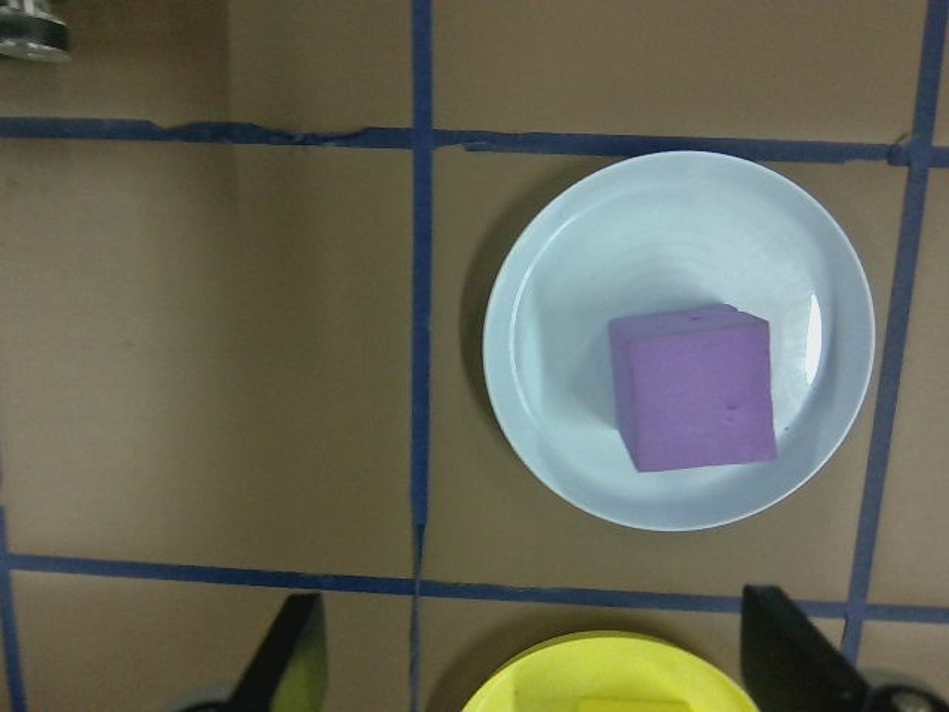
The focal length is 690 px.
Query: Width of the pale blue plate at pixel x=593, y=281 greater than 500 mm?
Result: no
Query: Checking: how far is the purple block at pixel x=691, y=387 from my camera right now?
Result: 334 mm
